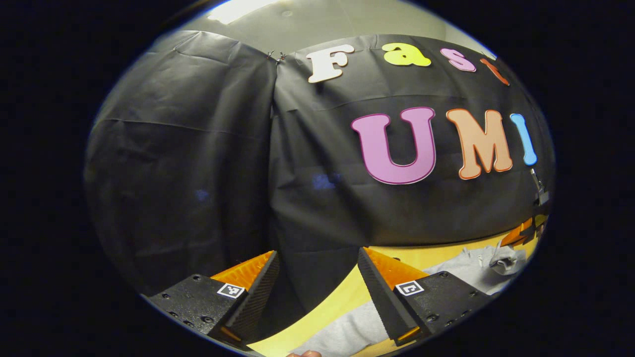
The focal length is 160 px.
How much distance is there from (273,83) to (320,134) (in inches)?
18.04

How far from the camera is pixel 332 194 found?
67.9 centimetres

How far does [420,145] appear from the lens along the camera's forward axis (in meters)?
0.48

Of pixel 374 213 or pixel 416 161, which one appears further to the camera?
pixel 374 213

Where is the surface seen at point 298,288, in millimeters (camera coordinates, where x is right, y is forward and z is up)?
(-97, 659, -652)

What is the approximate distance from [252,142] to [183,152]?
0.991 feet

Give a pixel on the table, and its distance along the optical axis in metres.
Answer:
(342, 297), 0.339 metres

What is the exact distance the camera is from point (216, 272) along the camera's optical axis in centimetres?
35.1

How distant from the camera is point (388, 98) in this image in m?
0.53

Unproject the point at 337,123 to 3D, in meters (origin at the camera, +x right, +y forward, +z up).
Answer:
(0.086, 0.641, 0.284)

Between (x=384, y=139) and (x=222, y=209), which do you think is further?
(x=384, y=139)

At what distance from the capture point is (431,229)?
50.8 centimetres

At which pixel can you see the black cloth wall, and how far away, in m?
[198,173], 0.378 m

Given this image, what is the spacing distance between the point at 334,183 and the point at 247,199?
364 millimetres

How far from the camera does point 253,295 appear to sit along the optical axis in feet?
0.22

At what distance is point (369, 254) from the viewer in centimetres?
12.3

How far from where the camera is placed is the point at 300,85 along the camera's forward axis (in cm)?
68.7

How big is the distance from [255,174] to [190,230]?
14.38 inches

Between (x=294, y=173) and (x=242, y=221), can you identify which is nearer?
(x=242, y=221)
